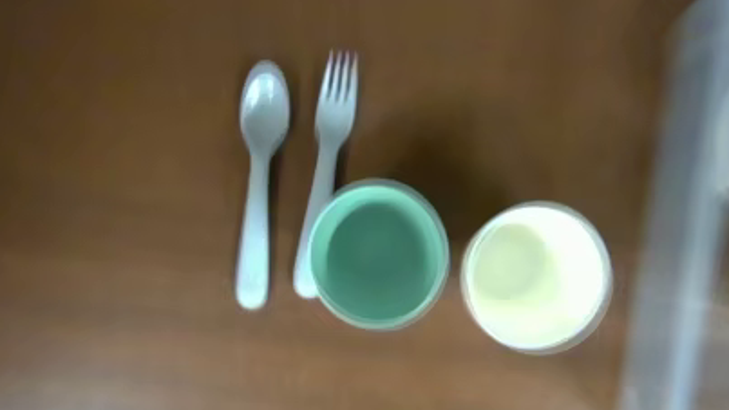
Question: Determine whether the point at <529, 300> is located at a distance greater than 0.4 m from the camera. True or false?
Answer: False.

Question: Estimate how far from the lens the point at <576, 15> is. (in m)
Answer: 0.40 m.

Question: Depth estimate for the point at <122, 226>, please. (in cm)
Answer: 42 cm.

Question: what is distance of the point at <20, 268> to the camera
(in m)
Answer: 0.42 m.

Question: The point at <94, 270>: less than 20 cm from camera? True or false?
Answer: False.

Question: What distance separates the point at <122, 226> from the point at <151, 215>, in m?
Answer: 0.02 m.

